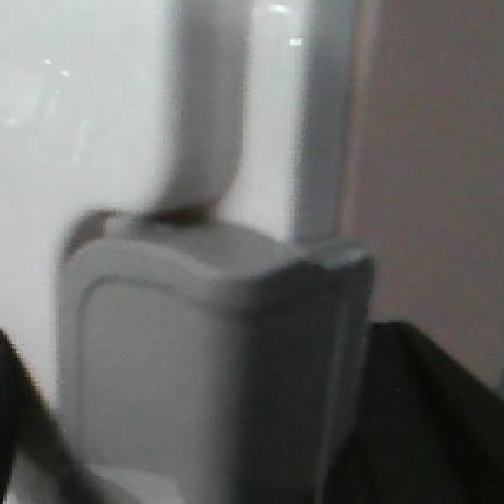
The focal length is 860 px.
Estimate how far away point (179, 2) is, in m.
0.081
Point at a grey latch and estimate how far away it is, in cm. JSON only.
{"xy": [212, 338], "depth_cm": 7.8}
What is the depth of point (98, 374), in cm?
9.1
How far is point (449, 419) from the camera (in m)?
0.088
